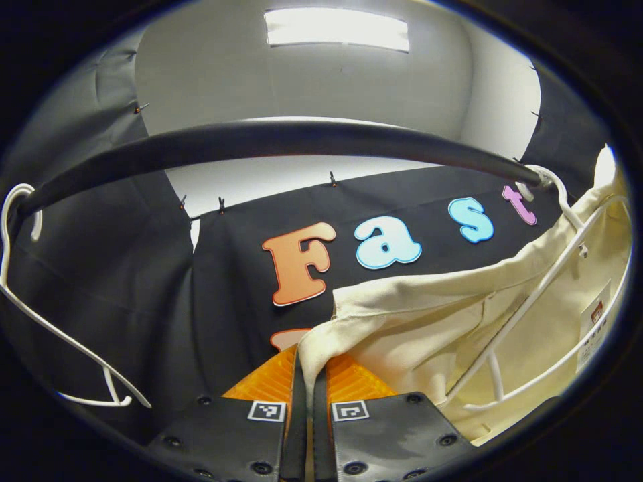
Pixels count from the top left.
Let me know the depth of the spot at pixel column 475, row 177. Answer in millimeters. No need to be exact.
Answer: That's 743 mm.
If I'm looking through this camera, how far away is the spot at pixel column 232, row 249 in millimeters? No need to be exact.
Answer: The spot at pixel column 232, row 249 sits about 809 mm away.
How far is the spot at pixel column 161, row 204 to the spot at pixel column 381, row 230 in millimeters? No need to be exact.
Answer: Approximately 808 mm.
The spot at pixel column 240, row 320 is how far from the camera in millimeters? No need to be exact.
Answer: It's roughly 628 mm from the lens.
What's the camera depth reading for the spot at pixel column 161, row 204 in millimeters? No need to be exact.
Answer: It's 613 mm away.
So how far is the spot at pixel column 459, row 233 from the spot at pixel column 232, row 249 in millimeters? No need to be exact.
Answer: ~865 mm
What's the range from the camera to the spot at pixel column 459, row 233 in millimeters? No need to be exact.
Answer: About 640 mm from the camera.
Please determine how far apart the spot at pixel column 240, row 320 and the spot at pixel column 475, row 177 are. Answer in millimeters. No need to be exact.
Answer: Looks like 1151 mm.
